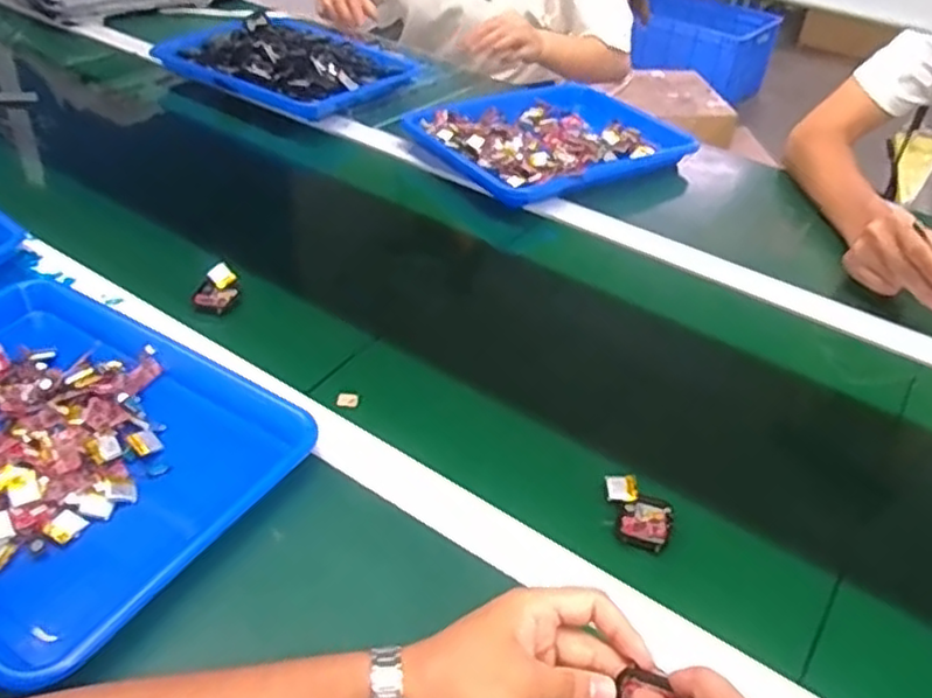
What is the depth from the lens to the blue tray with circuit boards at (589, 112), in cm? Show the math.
Edges: (401, 122), (697, 148)
Real size across the line of sight ≈ 39.4 cm
Size in the image = √((697 − 401)² + (148 − 122)²) = 297 px
Focal length ≈ 780 px
Depth = focal length × real size / size in the image = 780 × 39.4 / 297 = 103.5 cm
